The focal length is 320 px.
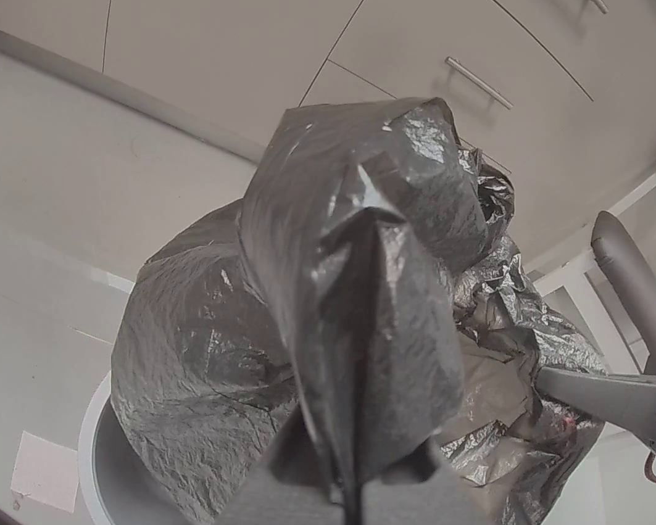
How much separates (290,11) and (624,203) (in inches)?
32.07

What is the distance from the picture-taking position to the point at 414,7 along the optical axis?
34.5 centimetres

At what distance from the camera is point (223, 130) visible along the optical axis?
2.034ft

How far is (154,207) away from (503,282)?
1.880ft

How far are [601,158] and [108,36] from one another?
3.319 feet

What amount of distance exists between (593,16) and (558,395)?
550 millimetres

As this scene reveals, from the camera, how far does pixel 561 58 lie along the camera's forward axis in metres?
0.367

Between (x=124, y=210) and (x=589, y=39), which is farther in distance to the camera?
(x=124, y=210)

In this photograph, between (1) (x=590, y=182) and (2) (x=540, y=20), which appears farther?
(1) (x=590, y=182)

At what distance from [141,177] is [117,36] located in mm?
263

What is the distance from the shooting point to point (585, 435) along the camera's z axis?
113mm

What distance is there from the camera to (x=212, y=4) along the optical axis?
0.362 meters

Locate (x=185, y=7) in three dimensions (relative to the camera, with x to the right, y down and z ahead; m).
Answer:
(-0.228, -0.375, 0.365)

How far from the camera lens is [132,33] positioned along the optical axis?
1.309 ft

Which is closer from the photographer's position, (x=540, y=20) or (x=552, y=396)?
(x=552, y=396)

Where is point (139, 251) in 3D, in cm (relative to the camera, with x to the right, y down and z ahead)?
(-31.9, -0.9, 50.1)

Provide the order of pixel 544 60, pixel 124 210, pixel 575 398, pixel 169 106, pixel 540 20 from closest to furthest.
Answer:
pixel 575 398, pixel 540 20, pixel 544 60, pixel 124 210, pixel 169 106

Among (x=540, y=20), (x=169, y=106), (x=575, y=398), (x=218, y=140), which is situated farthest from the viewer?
(x=218, y=140)

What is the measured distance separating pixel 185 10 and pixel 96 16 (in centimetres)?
17.9

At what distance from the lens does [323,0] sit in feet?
1.157

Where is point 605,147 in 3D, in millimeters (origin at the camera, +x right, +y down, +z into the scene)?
(585, -216, 497)

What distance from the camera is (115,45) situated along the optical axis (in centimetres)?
41.6

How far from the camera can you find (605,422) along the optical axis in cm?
10.9
